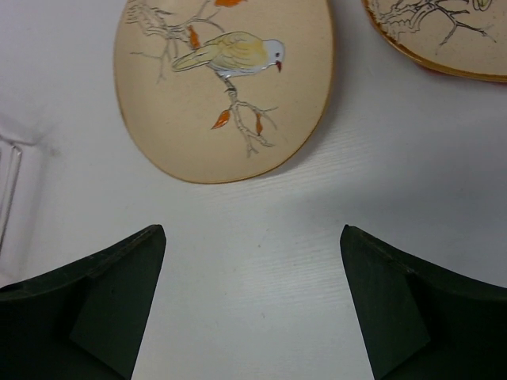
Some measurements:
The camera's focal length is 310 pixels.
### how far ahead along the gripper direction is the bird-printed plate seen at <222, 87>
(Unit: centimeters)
Roughly 15.3 cm

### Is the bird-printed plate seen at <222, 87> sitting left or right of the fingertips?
Left

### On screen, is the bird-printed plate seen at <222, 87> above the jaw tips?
Yes

